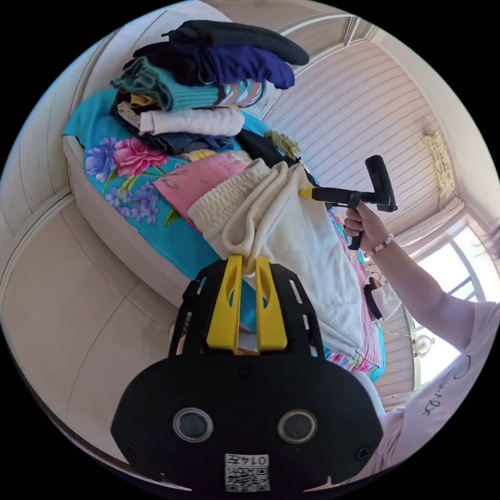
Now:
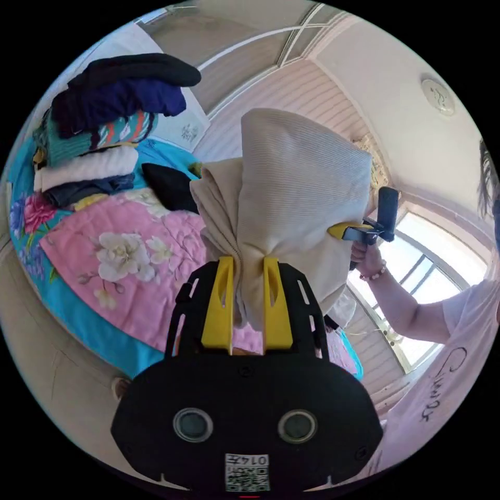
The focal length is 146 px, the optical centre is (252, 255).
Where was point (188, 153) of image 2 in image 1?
[259, 121]
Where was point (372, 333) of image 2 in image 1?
[403, 337]
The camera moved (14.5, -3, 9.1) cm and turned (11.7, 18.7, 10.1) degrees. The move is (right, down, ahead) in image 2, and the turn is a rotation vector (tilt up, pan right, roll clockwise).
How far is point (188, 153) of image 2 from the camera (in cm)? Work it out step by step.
In image 1: (259, 121)
Lens distortion: too large to triangulate
Estimated depth: about 153.9 cm
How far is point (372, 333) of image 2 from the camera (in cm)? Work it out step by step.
In image 1: (403, 337)
Lens distortion: too large to triangulate
Estimated depth: about 148.1 cm
